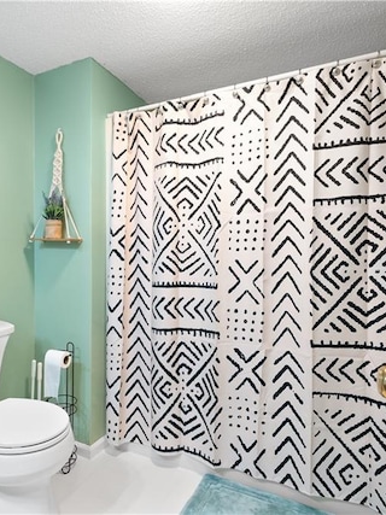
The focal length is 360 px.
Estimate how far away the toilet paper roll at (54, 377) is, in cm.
194.5
